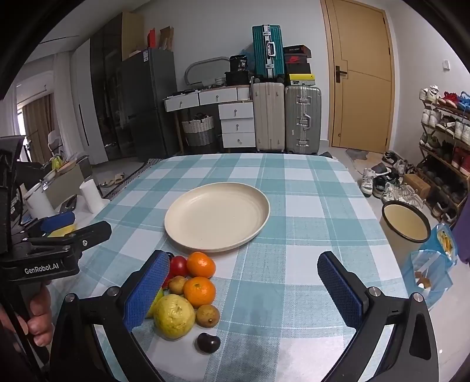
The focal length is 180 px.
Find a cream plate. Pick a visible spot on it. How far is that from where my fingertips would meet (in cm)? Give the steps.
Where the fingertips would meet: pixel (245, 253), depth ≈ 12.9 cm
Cream plate: pixel (216, 217), depth ≈ 34.7 cm
Forward = object depth − fingertip depth = 34.7 − 12.9 = 21.8 cm
Right of the fingertips ≈ -5.4 cm
Down from the fingertips ≈ -1.0 cm
Total distance = √(forward² + right² + down²) = √(21.8² + (-5.4)² + (-1.0)²) = 22.5 cm
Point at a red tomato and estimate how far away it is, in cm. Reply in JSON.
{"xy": [178, 268], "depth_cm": 22.8}
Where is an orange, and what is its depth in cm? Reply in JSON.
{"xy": [199, 264], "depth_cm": 21.9}
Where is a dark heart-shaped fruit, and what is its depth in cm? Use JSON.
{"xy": [208, 342], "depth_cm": 14.4}
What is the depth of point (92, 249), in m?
0.279
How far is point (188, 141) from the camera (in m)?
1.912
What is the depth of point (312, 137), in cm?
161.8
